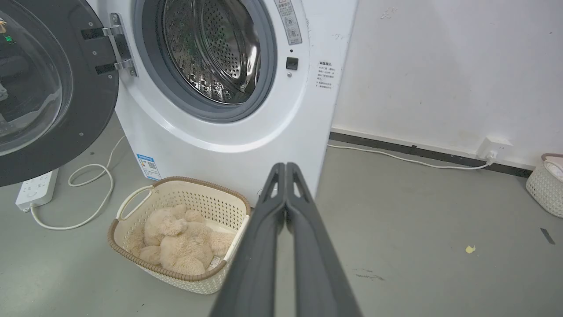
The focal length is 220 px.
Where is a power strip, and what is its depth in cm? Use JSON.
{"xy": [38, 185], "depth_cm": 73.2}
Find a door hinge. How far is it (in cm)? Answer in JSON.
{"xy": [114, 32], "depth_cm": 46.6}
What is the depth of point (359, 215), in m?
0.730
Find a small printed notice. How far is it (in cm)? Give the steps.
Pixel: (327, 71)
Edges: (324, 88), (328, 62)
Span in pixels = sqrt((328 - 324)^2 + (88 - 62)^2) = 26 px
True span ≈ 4.5 cm
Distance = focal length * true span / span in pixels = 220 * 4.5 / 26 = 38.1 cm
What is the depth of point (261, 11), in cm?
37.4
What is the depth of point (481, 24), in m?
0.668
